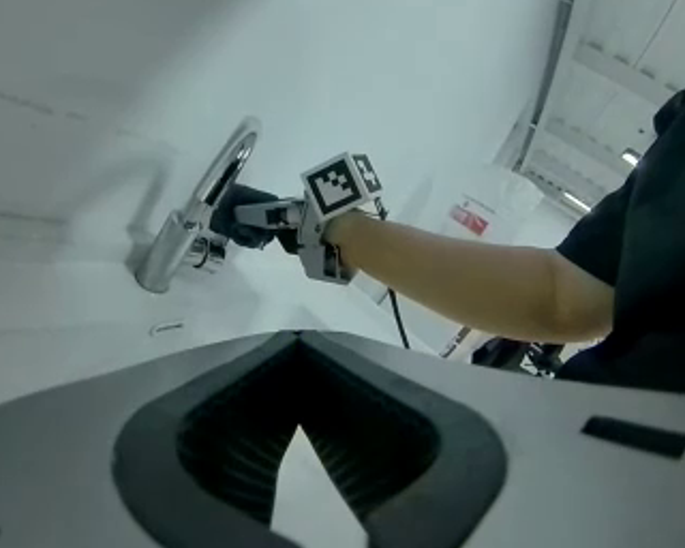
Prompt: Am I right that the spot at pixel (110, 118) is closer to the camera than the spot at pixel (555, 200), or not?
Response: yes

Prompt: What's the z-distance of the spot at pixel (424, 99) from the camera? Give it in inches. No need to be exact. Number only.
Response: 32

Prompt: Tell me if the spot at pixel (227, 65) is beyond 6 inches from the camera.
Response: yes

